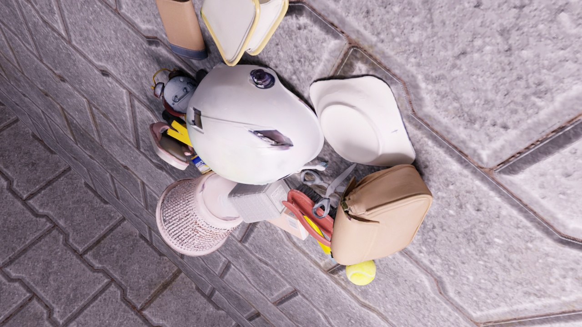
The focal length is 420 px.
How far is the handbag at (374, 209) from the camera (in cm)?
66.9
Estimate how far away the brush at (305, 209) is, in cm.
88.0
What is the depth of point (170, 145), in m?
1.015
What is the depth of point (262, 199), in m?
0.907
